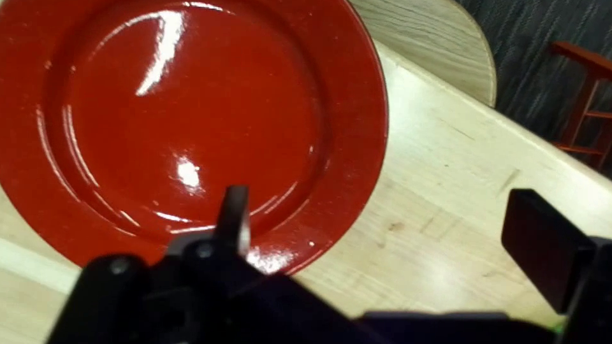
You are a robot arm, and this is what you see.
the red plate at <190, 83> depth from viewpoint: 30.4 cm
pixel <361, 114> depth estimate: 30.1 cm
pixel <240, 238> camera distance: 12.7 cm
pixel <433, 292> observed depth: 38.8 cm
